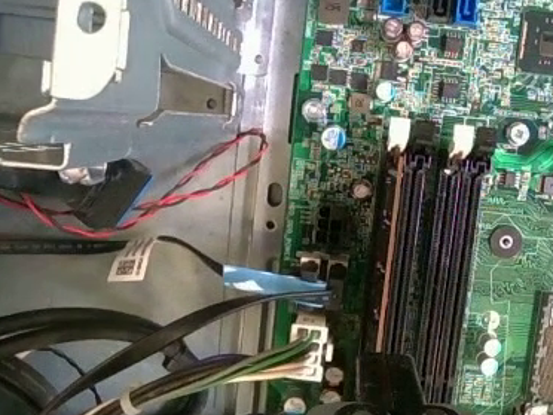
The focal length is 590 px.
the surface at x=134, y=268 depth (from camera): 21 cm
the surface at x=86, y=394 depth (from camera): 23 cm
the surface at x=256, y=211 depth (from camera): 22 cm
the surface at x=193, y=45 depth (from camera): 13 cm
the surface at x=318, y=11 depth (from camera): 20 cm
the surface at x=73, y=350 depth (from camera): 23 cm
